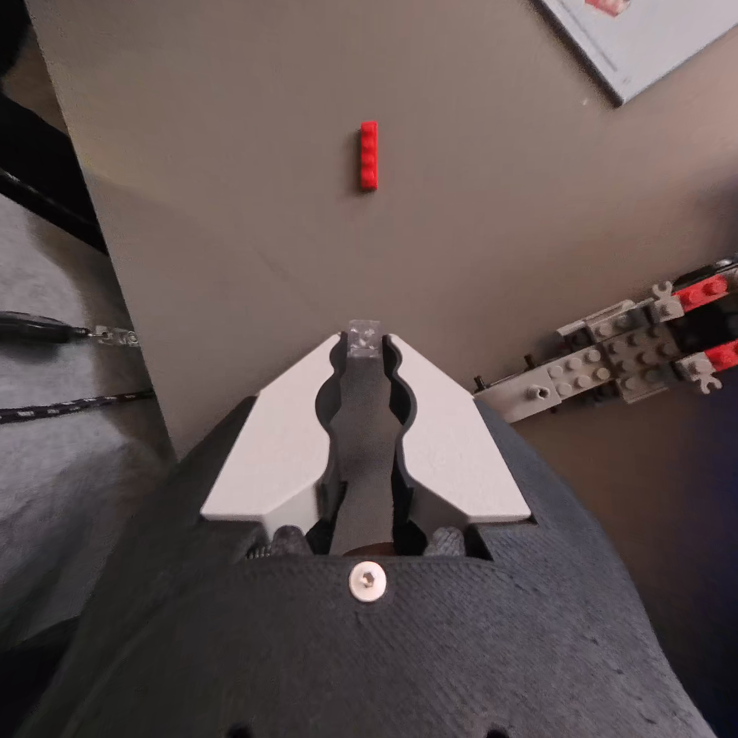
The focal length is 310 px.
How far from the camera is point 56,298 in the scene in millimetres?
184

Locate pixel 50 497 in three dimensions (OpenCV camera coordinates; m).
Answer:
(-0.156, 0.063, 0.151)

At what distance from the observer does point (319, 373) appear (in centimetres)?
10.6

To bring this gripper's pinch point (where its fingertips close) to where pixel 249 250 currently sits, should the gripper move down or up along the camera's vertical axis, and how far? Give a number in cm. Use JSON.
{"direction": "up", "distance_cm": 4.9}

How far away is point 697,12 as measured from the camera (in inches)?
5.41

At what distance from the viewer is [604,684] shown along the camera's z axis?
41 millimetres

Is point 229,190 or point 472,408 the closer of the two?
point 472,408

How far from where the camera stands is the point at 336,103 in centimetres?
16.0

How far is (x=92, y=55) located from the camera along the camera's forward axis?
17.8 cm

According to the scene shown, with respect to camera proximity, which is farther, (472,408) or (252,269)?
(252,269)

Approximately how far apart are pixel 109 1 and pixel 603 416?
1.141 feet

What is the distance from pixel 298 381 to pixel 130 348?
0.172 metres

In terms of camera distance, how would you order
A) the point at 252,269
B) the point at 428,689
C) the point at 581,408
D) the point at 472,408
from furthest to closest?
the point at 252,269, the point at 581,408, the point at 472,408, the point at 428,689

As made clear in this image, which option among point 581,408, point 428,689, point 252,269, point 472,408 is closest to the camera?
point 428,689

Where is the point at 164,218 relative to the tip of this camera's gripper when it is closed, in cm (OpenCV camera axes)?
(-11.3, -6.9, 1.9)

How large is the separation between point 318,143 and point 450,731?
0.678 ft

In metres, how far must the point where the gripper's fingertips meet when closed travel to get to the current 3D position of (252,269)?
0.073

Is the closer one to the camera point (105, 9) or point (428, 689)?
point (428, 689)

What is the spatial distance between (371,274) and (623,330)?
112 millimetres

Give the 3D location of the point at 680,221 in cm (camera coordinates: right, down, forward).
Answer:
(14.0, -6.6, 13.9)

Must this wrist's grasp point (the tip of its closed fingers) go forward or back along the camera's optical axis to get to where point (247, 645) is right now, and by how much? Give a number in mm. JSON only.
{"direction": "back", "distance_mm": 110}

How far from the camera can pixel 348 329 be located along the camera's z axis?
0.153 meters

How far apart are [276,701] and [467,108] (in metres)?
0.212

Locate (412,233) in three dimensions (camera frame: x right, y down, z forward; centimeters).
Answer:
(2.2, -6.8, 15.5)

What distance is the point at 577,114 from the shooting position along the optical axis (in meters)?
0.145

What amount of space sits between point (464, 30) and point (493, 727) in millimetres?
241

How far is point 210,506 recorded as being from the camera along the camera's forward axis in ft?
0.213
